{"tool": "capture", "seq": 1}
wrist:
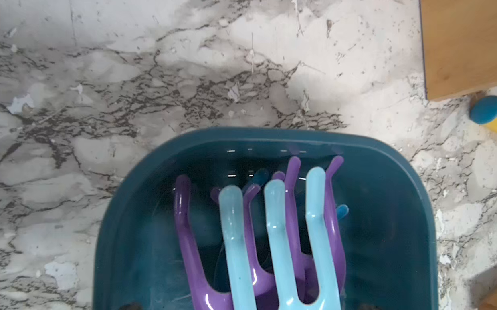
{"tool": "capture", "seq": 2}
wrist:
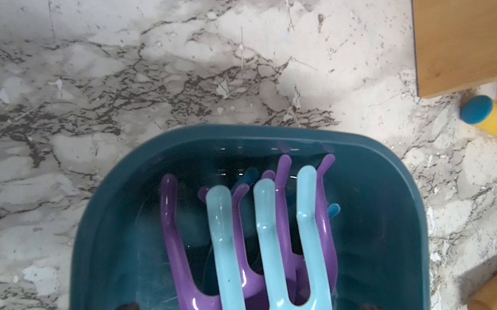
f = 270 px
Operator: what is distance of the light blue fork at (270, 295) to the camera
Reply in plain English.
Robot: Looks like 4.9in.
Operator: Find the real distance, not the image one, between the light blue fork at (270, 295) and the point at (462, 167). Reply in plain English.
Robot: I get 9.2in.
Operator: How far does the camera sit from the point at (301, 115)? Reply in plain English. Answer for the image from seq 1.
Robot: The camera is 7.9in from the point at (301, 115).
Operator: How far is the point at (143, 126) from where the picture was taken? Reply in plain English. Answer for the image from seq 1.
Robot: It's about 6.6in away.
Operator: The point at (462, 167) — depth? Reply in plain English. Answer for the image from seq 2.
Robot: The depth is 9.9in.
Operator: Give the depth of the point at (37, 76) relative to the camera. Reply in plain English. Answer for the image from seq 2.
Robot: Looks like 5.7in.
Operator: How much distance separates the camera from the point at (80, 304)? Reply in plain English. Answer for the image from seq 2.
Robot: Somewhere near 3.8in.
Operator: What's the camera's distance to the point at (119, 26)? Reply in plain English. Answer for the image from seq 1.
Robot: About 6.6in.
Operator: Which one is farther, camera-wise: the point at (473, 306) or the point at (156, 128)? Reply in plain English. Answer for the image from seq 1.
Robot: The point at (473, 306) is the farther one.
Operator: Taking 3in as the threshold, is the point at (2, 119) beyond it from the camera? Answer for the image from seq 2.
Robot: Yes.
